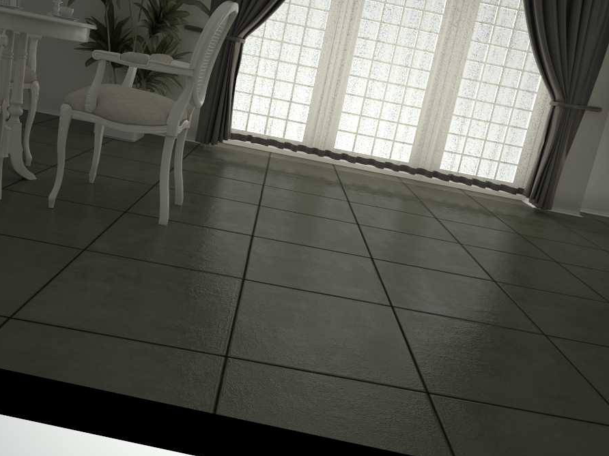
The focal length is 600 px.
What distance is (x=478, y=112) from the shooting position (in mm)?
5119

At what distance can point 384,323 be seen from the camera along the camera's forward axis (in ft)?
7.25

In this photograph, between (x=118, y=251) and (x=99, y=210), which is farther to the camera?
(x=99, y=210)

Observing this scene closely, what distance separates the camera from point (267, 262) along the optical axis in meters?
2.58

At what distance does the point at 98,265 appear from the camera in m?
2.18

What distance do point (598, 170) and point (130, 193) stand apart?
14.6 ft

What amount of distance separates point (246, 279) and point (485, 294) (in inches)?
44.2

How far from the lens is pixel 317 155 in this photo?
217 inches

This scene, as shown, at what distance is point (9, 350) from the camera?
5.06ft

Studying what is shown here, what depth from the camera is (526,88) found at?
5.05 m

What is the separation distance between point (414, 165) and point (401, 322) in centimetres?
313

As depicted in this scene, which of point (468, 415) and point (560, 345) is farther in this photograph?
point (560, 345)

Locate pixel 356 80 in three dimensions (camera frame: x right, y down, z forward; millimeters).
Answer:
(435, -1241, 4998)

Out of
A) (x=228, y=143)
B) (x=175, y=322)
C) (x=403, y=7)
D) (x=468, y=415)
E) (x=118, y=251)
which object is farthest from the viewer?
(x=228, y=143)

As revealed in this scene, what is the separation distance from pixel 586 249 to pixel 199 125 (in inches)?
121

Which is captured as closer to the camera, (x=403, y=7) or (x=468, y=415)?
(x=468, y=415)

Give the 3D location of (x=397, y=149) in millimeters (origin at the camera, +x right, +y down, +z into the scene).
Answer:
(802, -680, 5200)

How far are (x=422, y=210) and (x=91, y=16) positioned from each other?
125 inches

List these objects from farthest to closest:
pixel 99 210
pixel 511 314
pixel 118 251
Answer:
pixel 99 210, pixel 511 314, pixel 118 251

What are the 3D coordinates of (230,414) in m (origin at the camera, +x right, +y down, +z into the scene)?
(-0.18, 0.44, 1.49)

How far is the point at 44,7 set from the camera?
487 cm

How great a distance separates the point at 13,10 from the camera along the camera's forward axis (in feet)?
7.65

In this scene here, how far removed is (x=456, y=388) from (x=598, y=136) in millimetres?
4225
